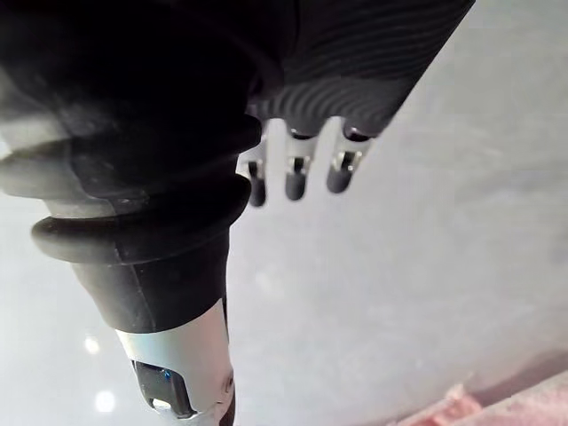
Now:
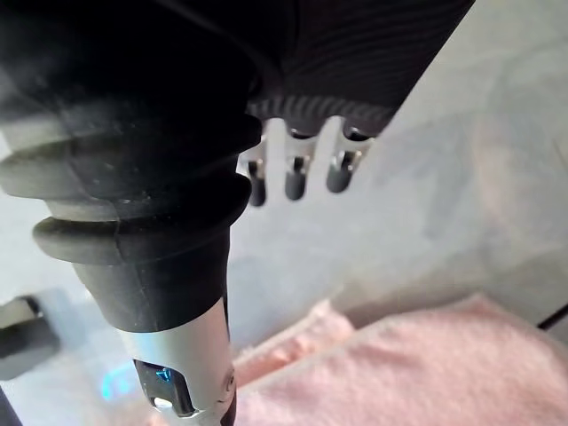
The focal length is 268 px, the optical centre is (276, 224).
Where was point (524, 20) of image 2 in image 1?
out of view
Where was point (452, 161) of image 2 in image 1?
out of view
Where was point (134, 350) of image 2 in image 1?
on the gripper
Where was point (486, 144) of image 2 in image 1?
out of view
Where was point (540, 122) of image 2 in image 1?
out of view
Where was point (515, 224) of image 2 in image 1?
out of view
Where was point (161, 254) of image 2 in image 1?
on the gripper
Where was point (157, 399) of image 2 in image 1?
on the gripper
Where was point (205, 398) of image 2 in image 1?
on the gripper
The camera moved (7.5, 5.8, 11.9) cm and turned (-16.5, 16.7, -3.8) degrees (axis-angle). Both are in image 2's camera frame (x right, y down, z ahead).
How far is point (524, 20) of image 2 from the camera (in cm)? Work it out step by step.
Same point in image 1: out of view, so can't triangulate
Estimated depth ~ 29.0 cm
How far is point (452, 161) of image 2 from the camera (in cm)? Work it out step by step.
Same point in image 1: out of view, so can't triangulate
Estimated depth ~ 28.4 cm
